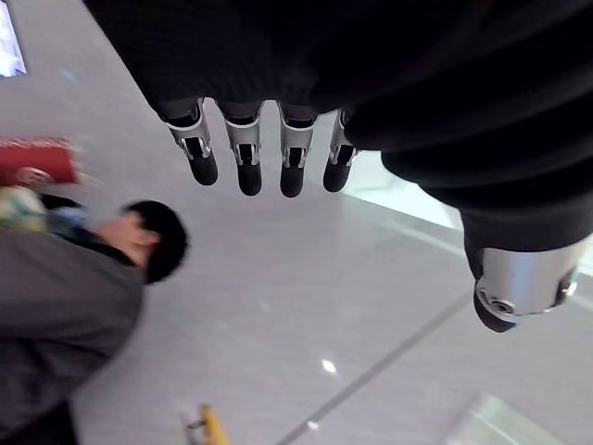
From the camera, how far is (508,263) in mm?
231

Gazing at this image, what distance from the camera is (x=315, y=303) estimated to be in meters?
0.98

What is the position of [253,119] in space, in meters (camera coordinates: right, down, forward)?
(-0.022, -0.050, 0.124)

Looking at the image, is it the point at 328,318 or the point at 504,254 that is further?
the point at 328,318

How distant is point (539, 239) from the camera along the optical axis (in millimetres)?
196

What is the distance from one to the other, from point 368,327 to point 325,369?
0.701 feet

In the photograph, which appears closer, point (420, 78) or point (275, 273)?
point (420, 78)

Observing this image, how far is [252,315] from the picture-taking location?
912mm

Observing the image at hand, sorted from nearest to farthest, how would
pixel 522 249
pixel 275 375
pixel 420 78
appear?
pixel 420 78 < pixel 522 249 < pixel 275 375

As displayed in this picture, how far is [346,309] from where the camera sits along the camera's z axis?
972 millimetres

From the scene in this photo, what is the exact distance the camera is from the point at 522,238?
201mm

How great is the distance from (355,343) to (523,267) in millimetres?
698

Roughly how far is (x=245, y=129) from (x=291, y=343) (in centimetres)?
80.1

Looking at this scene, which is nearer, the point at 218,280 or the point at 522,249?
the point at 522,249

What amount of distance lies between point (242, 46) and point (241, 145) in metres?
0.10

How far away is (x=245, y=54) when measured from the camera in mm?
52

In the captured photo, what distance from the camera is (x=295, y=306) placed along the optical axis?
0.96 m

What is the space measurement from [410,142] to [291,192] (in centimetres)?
14.7

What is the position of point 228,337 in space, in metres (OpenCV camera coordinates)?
(-0.222, 0.312, 0.833)

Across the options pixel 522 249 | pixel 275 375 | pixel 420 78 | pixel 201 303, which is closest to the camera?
pixel 420 78

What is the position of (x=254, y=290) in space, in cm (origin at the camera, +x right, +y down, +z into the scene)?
(-17.6, 20.8, 100.4)

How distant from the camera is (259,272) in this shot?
109.0 centimetres

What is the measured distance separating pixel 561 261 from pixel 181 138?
0.27 meters
